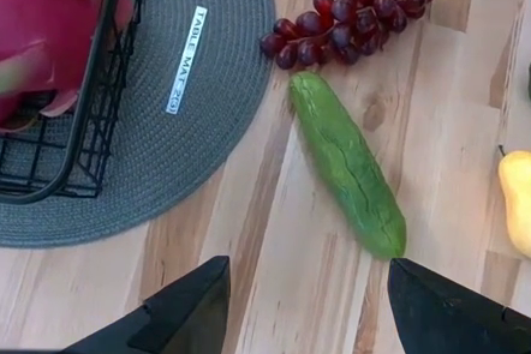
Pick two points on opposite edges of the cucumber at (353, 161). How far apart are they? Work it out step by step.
Real span ≈ 4.1 cm
Edges: (322, 179), (372, 152)
Span in the image = √((372 − 322)² + (179 − 152)²) = 57 px
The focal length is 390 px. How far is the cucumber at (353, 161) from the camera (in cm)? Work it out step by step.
Distance from the camera = focal length × real span ÷ span in the image = 390 × 4.1 ÷ 57 = 28.1 cm
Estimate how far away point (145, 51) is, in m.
0.315
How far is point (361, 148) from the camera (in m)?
0.283
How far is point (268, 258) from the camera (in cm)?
30.1
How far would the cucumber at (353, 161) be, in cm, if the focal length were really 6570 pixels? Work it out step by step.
Distance from the camera = focal length × real span ÷ span in the image = 6570 × 4.1 ÷ 57 = 472.6 cm
